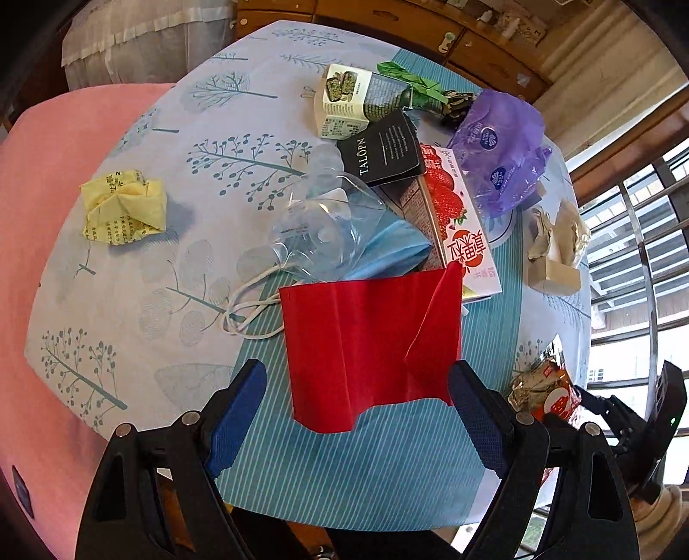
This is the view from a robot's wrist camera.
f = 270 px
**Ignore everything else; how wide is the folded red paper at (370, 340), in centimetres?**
10.6 centimetres

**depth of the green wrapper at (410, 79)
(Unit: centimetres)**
22.5 centimetres

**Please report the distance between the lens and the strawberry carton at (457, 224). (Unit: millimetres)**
183 millimetres

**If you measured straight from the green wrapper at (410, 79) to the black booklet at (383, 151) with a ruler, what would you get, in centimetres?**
14.1 centimetres

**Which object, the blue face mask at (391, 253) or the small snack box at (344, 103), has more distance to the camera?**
the small snack box

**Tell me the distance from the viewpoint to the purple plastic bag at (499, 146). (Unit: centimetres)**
21.9 centimetres

